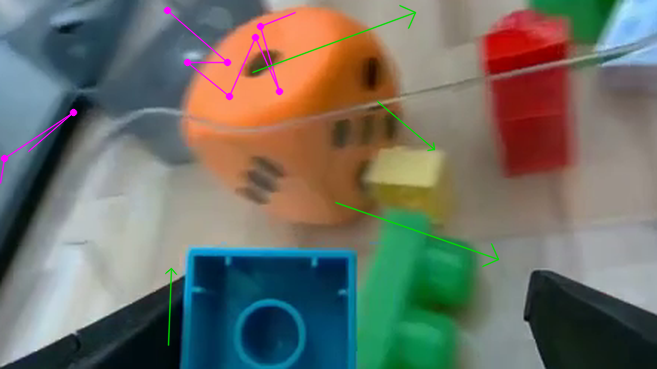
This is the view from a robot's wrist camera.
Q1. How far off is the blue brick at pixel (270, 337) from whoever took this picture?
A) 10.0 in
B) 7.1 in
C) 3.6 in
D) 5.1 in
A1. C) 3.6 in

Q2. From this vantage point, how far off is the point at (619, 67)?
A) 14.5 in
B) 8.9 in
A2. B) 8.9 in

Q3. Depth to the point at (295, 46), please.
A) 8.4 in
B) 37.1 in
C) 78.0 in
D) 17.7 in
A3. A) 8.4 in

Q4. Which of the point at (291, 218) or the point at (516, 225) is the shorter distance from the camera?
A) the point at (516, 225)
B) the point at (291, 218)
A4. A) the point at (516, 225)

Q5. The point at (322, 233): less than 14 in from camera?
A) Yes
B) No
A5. A) Yes

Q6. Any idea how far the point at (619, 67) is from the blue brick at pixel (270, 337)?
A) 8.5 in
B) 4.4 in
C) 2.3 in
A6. A) 8.5 in

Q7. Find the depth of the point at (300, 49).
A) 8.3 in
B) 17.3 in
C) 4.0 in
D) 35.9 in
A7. A) 8.3 in

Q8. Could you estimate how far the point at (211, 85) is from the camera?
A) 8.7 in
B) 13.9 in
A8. A) 8.7 in

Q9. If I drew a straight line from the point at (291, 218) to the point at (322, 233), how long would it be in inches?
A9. 0.7 in.

